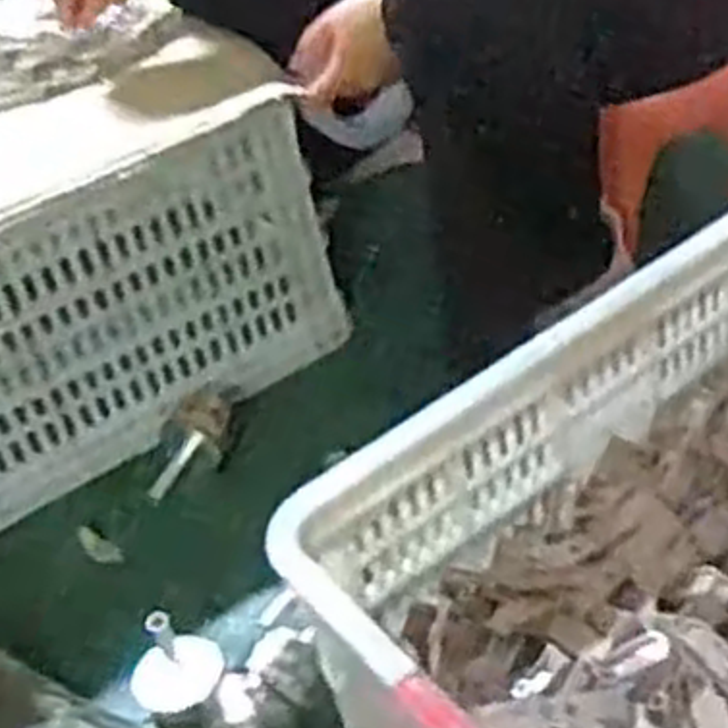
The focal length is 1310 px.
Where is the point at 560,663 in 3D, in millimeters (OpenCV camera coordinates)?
(120, 182, 791)

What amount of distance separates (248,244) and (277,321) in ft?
0.28

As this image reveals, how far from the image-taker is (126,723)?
1.08 metres

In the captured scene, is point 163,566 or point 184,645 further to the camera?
point 163,566

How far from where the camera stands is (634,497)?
868 mm

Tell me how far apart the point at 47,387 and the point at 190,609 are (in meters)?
0.27

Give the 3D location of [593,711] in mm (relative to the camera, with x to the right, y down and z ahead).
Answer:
(132, 200, 744)

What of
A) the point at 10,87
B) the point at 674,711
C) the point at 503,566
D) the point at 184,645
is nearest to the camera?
the point at 674,711

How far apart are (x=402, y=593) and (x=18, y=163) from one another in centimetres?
59.4

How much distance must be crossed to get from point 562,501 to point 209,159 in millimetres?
480

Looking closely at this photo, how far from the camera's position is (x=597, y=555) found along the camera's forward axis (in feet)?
2.79

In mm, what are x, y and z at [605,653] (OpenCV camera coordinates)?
(148, 178, 793)

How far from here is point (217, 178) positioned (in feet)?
3.92

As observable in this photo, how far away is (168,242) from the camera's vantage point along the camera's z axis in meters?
1.20

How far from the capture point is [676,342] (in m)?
0.92

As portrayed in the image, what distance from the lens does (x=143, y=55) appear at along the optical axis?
4.145 ft

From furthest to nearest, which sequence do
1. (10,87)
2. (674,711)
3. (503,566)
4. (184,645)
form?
(10,87) → (184,645) → (503,566) → (674,711)

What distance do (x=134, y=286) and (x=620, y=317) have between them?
0.50m

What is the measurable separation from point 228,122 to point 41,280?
20.6 centimetres

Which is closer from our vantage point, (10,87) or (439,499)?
(439,499)

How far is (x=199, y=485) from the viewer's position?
1.31 metres

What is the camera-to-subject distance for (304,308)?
1.29 metres

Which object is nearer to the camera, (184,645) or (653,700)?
(653,700)
